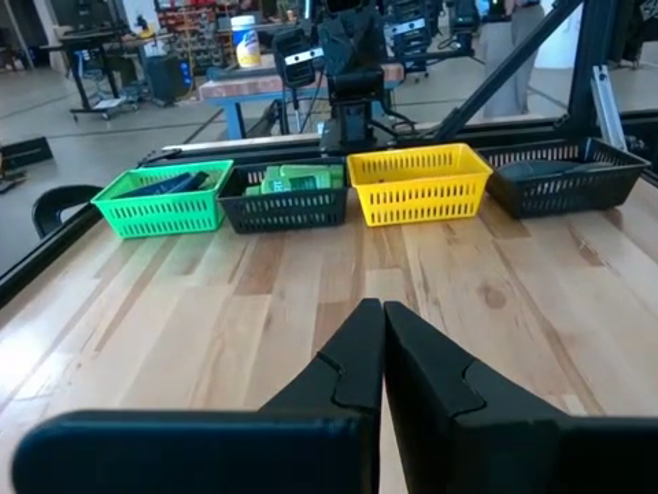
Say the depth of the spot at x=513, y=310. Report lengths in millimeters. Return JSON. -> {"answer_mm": 360}
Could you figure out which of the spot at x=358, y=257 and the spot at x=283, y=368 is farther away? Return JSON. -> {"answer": "spot at x=358, y=257"}
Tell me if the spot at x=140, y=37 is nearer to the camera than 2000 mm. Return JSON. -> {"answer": false}
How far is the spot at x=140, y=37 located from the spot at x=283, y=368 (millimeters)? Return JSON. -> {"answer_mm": 4948}
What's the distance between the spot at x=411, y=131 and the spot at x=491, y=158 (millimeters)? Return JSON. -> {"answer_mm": 237}
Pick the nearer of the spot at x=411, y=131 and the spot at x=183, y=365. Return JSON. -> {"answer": "spot at x=183, y=365"}
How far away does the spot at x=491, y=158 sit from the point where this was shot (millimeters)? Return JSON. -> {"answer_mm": 557}
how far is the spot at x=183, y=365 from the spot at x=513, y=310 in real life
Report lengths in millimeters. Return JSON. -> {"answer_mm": 268}
